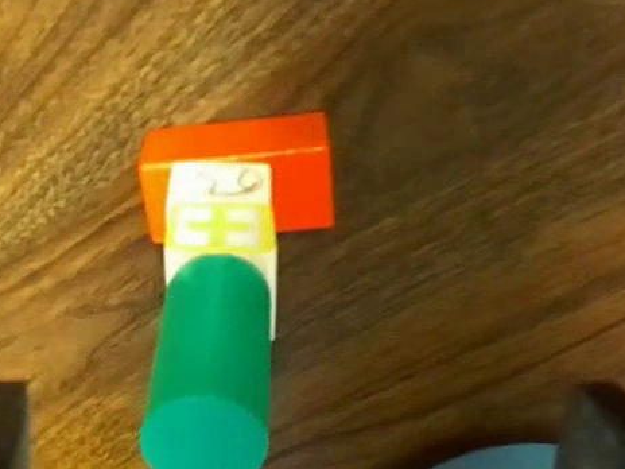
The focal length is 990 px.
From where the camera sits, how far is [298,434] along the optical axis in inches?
15.94

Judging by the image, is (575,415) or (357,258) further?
(357,258)

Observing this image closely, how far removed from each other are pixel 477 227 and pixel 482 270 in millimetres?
18

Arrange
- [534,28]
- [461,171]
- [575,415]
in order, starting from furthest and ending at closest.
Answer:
[461,171], [534,28], [575,415]

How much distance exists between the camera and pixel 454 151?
13.67 inches

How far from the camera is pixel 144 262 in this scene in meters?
0.36

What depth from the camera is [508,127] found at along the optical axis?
0.34 meters

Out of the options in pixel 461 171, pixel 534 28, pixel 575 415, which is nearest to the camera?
pixel 575 415

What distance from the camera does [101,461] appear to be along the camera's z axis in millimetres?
409

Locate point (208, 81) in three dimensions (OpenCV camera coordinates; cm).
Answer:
(-3.5, -5.0, 33.0)

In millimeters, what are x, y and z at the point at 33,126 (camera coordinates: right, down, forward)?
(-96, -38, 334)

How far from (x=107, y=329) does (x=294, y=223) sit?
0.10 meters

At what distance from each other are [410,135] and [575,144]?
2.07 inches

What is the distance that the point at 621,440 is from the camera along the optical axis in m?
0.15

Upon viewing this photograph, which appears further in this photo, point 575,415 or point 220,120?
point 220,120

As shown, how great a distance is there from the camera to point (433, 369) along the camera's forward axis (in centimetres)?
39.1

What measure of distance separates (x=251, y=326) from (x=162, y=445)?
0.04 metres

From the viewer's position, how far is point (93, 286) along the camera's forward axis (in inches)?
14.42

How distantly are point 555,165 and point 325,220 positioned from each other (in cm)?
8.2

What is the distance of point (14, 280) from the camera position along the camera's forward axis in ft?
1.19

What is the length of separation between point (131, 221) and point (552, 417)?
7.10 inches

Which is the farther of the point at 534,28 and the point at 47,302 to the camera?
the point at 47,302

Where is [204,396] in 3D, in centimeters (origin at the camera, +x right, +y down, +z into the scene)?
(-2.3, 3.4, 20.8)
